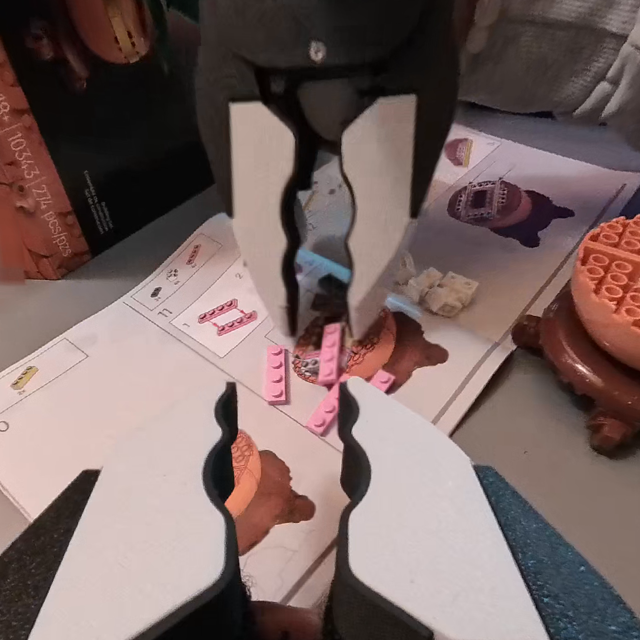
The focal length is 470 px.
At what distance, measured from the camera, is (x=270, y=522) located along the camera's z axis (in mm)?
163

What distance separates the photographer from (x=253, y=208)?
20.5cm

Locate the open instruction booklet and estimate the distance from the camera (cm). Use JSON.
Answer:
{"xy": [89, 402], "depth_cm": 20.0}

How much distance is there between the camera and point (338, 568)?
0.069m

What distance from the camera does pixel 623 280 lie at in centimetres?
18.6

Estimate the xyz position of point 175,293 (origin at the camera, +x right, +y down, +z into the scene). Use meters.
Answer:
(-0.078, -0.010, 0.253)

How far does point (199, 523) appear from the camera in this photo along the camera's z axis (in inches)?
2.92

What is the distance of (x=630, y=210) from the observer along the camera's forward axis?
0.325 m

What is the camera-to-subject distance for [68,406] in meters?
0.199

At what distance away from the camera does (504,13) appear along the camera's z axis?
0.772ft

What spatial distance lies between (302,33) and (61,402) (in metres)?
0.171

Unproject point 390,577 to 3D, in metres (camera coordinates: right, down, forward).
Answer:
(0.011, 0.039, 0.066)
